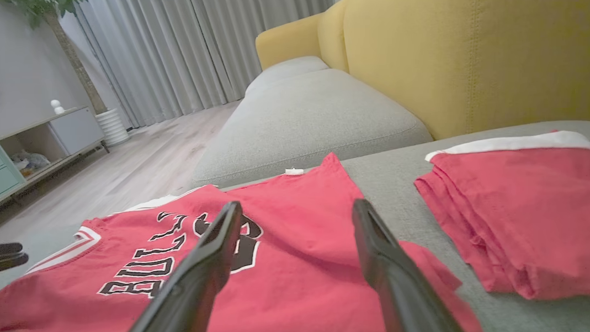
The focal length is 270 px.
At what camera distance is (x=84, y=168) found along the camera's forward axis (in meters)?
2.499

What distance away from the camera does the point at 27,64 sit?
2.475m

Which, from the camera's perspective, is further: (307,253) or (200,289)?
(307,253)

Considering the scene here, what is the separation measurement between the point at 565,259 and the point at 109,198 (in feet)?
6.429

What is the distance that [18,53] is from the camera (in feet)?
7.900

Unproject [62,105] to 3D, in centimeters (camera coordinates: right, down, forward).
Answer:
(-234.3, -61.5, 273.9)

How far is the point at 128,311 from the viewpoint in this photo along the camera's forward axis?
0.693 ft

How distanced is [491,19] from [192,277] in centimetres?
56.6

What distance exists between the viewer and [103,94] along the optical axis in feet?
11.033

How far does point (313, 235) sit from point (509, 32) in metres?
0.475

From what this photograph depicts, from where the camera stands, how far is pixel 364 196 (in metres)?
0.296

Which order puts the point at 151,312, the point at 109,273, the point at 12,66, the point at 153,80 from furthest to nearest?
the point at 153,80 → the point at 12,66 → the point at 109,273 → the point at 151,312

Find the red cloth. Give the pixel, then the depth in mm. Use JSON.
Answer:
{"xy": [282, 276], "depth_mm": 205}

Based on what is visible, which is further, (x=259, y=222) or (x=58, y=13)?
(x=58, y=13)

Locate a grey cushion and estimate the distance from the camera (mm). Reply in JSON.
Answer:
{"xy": [315, 115], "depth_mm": 695}

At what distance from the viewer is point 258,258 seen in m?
0.223

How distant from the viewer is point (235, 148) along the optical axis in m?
0.655

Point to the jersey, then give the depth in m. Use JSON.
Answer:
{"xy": [535, 215], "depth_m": 0.170}

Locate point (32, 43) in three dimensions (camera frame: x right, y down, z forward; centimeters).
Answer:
(-250.1, -117.3, 257.4)

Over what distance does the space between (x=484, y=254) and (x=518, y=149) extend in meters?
0.111
